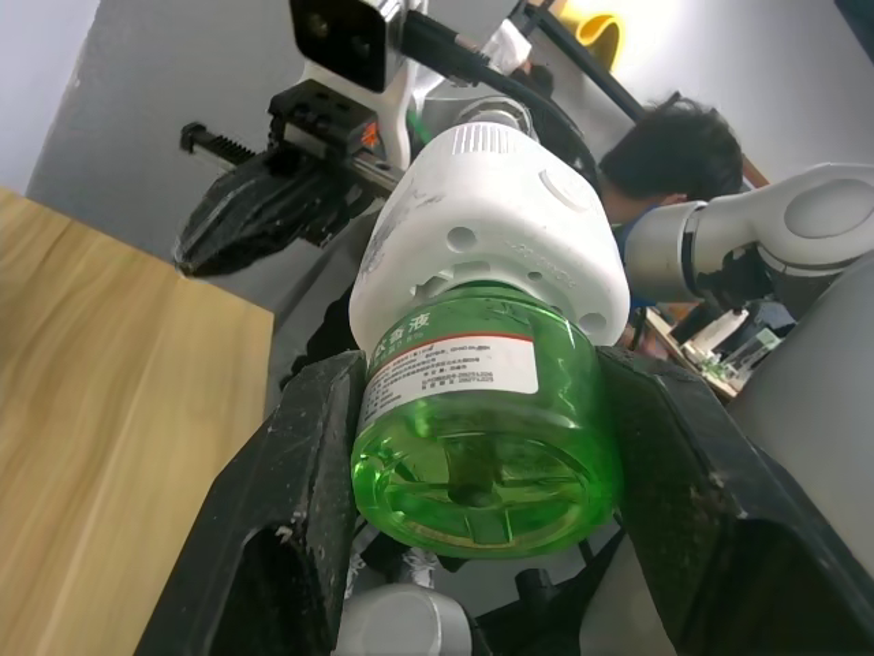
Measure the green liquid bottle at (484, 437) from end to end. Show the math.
Actual span: about 4.6 cm
Opposite edges: (481, 283), (488, 556)
Span in the image = sqrt((488 - 481)^2 + (556 - 283)^2) = 273 px
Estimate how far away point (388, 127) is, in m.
0.227
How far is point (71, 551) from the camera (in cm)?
30.2
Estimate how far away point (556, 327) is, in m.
0.086
